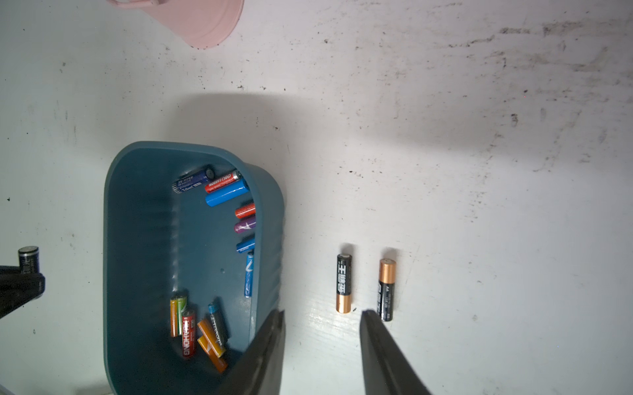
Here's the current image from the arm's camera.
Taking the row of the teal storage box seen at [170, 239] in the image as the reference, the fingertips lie below it.
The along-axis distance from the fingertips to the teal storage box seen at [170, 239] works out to 15 centimetres.
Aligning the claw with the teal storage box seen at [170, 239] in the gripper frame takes 17 centimetres left and 7 centimetres down.
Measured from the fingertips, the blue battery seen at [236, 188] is 16 centimetres away.
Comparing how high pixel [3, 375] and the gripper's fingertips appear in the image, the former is lower.
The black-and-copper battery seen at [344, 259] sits 11 centimetres from the gripper's fingertips.
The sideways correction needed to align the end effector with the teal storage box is 17 centimetres left.
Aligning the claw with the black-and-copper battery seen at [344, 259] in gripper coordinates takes 2 centimetres right and 5 centimetres down.
